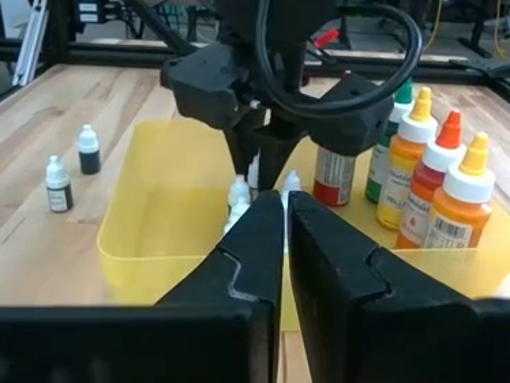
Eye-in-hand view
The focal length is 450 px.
(1) In image terms, is the yellow tray at 160,235 left of the end effector? (yes/no)
Solution: Yes.
(2) For alignment with the small white-capped bottle at 59,194, what lateral step should the arm take? I need it in inches. Tell me briefly.
Solution: 6.7 inches to the left.
(3) Need the vertical delta between the gripper's pointing axis and the yellow tray at 160,235 in tool coordinates. I need it in inches. Answer in a sentence.
Solution: It's 5.5 inches down.
(4) How far forward of the tool tip is the yellow tray at 160,235, along the tool axis? I need it in inches. Tell me briefly.
Solution: Approx. 8.3 inches.
